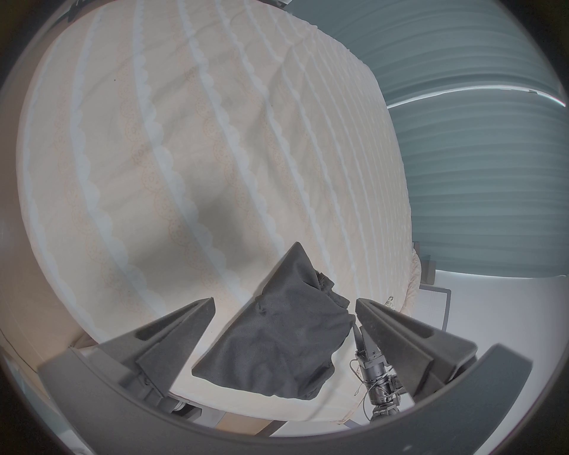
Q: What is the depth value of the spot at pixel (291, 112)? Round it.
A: 0.21 m.
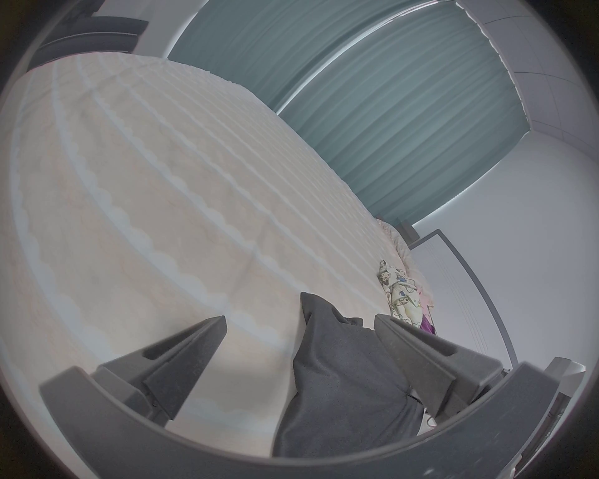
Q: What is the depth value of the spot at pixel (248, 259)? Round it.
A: 0.17 m.
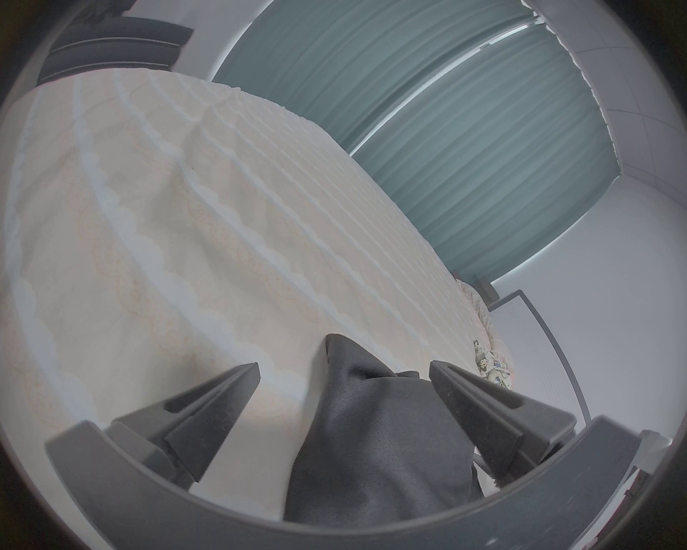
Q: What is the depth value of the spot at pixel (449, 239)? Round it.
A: 1.47 m.
